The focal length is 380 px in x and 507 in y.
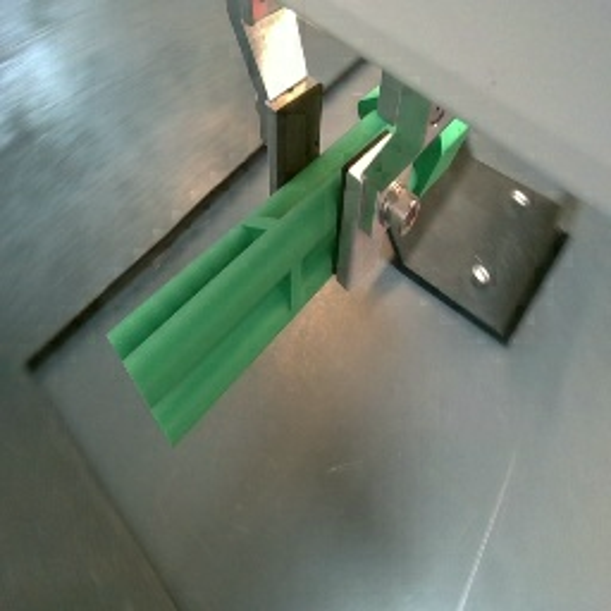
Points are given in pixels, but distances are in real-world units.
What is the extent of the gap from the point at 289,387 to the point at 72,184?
0.17m

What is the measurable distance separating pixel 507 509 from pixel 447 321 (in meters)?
0.09

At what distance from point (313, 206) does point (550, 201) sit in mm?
257

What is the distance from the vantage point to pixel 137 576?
16.8cm

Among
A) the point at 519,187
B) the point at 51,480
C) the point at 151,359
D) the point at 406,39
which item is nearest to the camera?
the point at 406,39

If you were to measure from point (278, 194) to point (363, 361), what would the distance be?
5.14 inches

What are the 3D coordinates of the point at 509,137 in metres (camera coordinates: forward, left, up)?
(0.061, -0.035, 0.021)

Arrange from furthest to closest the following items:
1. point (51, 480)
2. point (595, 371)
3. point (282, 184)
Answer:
point (595, 371) → point (51, 480) → point (282, 184)

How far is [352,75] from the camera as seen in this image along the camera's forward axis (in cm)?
39.6

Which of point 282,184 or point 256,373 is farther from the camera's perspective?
point 256,373

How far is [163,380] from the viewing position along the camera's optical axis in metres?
0.09

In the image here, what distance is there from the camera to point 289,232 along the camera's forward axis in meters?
0.12

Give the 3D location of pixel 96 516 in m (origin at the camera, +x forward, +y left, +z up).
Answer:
(0.179, 0.098, -0.076)

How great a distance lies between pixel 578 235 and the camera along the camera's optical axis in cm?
28.5

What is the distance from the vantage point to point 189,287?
4.14 inches

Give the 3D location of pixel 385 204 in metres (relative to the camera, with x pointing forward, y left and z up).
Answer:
(0.117, -0.027, 0.024)

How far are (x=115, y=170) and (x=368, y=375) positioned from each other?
0.20 m

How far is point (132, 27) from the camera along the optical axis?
0.888ft

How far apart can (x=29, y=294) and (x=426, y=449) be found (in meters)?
0.25

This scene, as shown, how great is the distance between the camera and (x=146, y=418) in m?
0.22

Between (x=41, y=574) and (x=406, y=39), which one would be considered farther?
(x=41, y=574)

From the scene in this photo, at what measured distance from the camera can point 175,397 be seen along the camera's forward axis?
0.10m

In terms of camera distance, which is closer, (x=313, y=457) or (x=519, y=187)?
(x=313, y=457)
